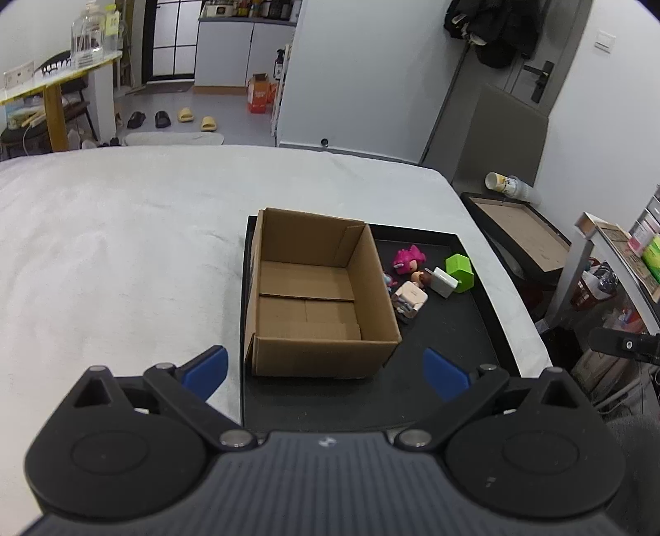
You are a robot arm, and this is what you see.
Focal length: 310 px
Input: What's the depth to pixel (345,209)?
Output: 0.637 m
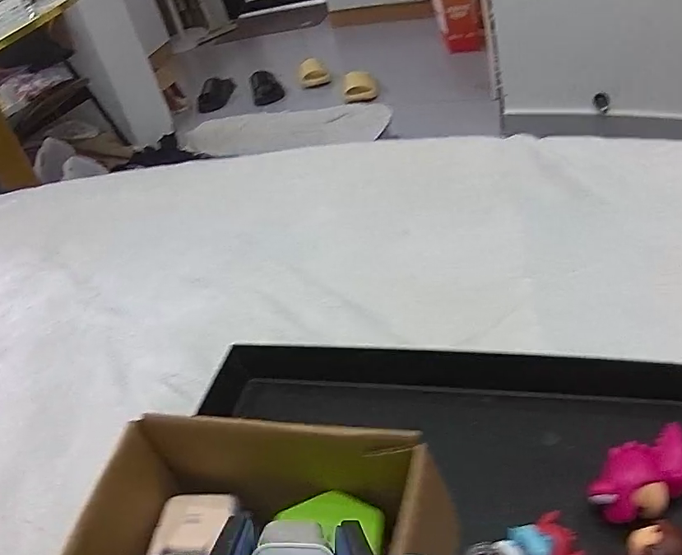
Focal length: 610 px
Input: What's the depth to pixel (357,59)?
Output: 2.259 m
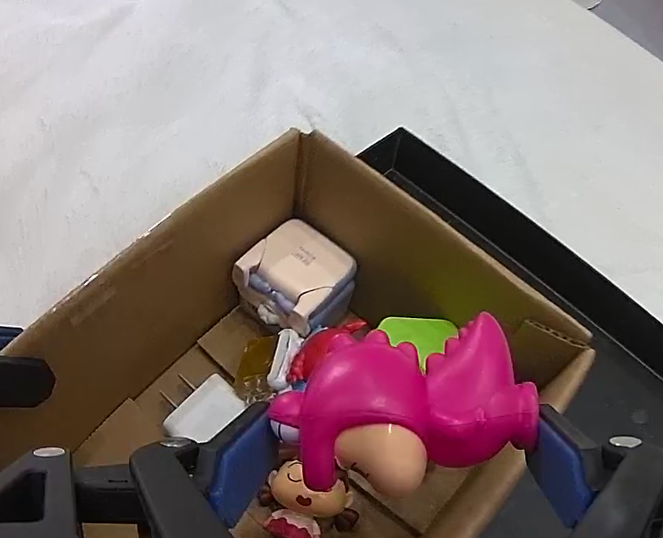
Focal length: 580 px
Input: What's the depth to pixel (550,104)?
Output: 0.446 m
